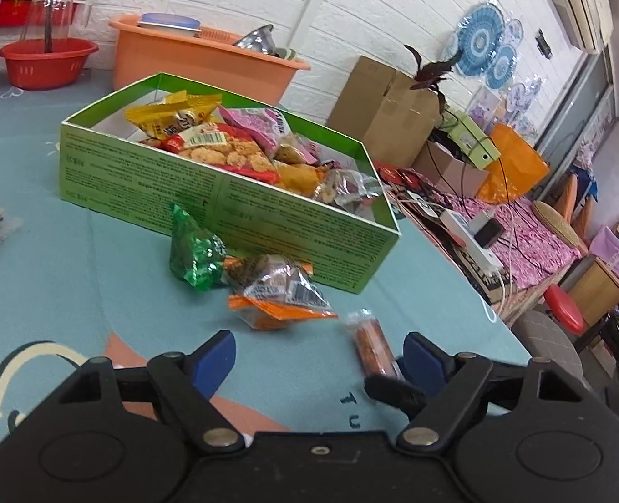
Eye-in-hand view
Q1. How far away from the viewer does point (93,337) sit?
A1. 0.159 metres

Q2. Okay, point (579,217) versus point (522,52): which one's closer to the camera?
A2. Point (522,52)

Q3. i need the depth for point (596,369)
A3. 1.662 metres

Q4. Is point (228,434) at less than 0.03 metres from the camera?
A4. No

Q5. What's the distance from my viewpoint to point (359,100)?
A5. 0.793 metres

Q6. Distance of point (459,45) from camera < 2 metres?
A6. Yes

